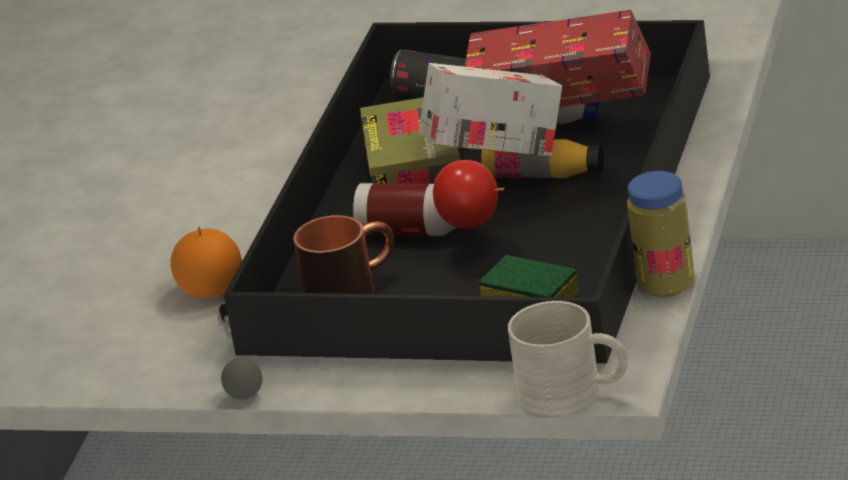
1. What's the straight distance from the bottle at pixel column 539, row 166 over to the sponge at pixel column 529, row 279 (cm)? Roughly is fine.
About 25 cm apart.
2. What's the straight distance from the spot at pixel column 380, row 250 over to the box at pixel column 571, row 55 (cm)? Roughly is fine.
About 30 cm apart.
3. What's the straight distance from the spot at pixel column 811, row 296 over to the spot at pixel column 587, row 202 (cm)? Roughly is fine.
About 136 cm apart.
